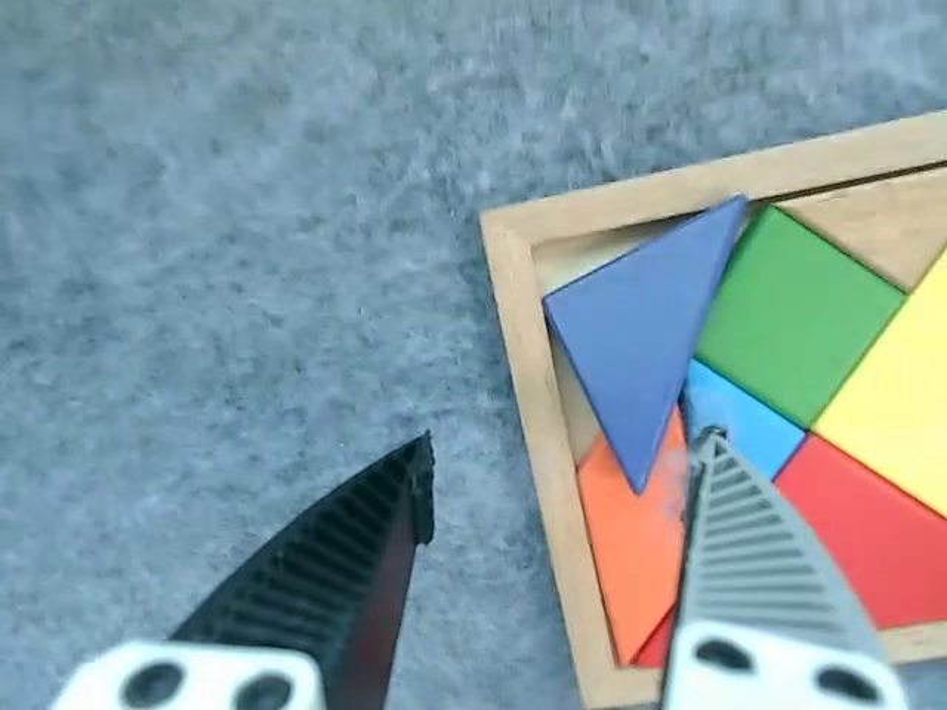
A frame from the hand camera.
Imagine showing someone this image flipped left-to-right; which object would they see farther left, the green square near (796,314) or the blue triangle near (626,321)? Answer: the green square
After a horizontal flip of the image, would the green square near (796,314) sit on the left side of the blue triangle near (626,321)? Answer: yes
